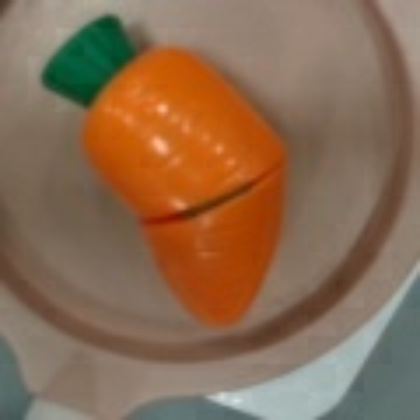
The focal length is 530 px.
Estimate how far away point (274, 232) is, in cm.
12.4
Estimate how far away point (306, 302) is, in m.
0.149
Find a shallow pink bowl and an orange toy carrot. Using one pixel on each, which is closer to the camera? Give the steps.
Shallow pink bowl: at (369, 264), depth ~ 14.2 cm
Orange toy carrot: at (187, 180), depth ~ 11.0 cm
Comparison: 11.0 < 14.2
Closer to the camera: orange toy carrot
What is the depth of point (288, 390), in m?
0.179
